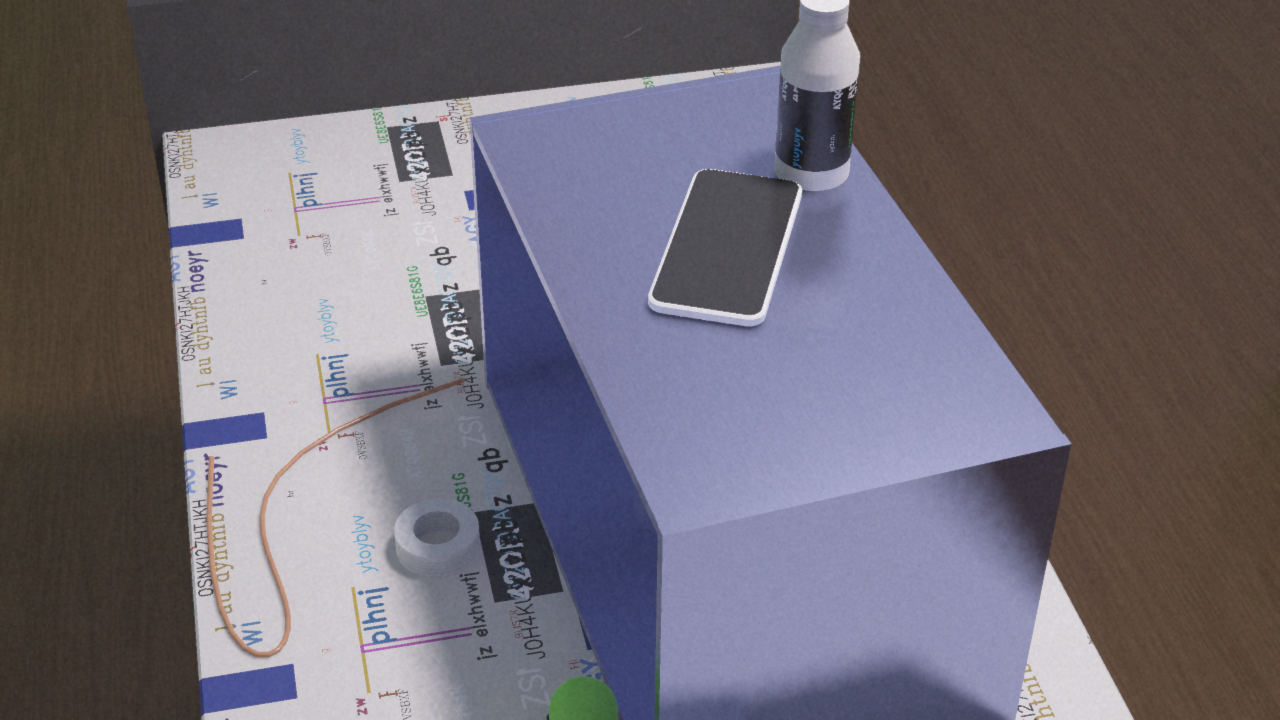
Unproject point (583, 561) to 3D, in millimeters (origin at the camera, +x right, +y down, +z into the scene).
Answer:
(-38, 137, 1317)

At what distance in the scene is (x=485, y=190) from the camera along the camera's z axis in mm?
1350

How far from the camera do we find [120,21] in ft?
10.832

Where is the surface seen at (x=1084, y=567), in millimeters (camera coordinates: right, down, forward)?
(535, 250, 2334)

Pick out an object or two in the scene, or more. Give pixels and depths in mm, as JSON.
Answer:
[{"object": "phone", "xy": [726, 248], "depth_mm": 1193}, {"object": "bottle", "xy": [817, 97], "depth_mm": 1209}]

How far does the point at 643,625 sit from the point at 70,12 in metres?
2.399

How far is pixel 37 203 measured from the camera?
289.4 cm

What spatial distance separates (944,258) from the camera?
9.199 feet

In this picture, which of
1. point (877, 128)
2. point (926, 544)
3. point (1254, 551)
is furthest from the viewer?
point (877, 128)

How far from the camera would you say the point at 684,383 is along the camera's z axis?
1.108 metres

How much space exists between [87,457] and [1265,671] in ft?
4.788

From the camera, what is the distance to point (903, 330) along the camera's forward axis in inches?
45.12

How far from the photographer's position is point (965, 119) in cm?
308.5

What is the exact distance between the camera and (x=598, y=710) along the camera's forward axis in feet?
3.878

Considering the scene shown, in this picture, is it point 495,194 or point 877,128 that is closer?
point 495,194

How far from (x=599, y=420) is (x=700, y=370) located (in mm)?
319

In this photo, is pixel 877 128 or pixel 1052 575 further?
pixel 877 128

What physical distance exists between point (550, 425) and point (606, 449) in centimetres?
4.9
